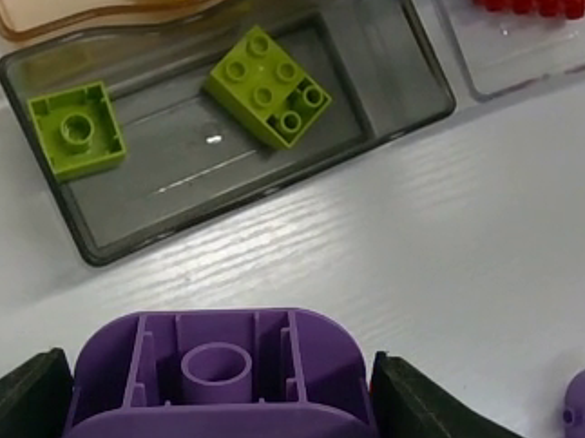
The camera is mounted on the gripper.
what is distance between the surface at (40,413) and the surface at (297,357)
47 mm
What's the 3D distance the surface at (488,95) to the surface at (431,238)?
81 mm
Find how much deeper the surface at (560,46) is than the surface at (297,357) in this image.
264 mm
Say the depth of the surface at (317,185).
340 mm
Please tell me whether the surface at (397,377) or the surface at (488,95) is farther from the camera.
the surface at (488,95)
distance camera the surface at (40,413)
121 mm
